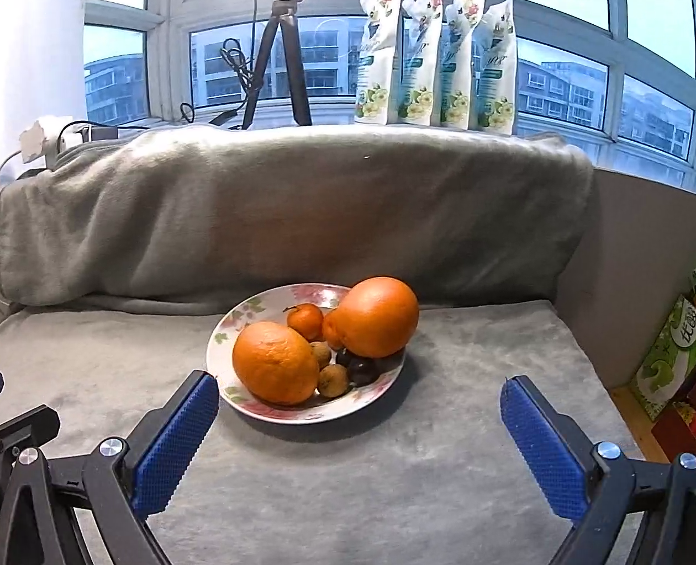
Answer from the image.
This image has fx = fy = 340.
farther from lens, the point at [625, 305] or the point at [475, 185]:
The point at [625, 305].
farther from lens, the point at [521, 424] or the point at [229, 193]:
The point at [229, 193].
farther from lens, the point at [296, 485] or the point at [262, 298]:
The point at [262, 298].
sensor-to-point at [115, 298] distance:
37.7 cm.
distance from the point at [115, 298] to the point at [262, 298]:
22.0 cm.
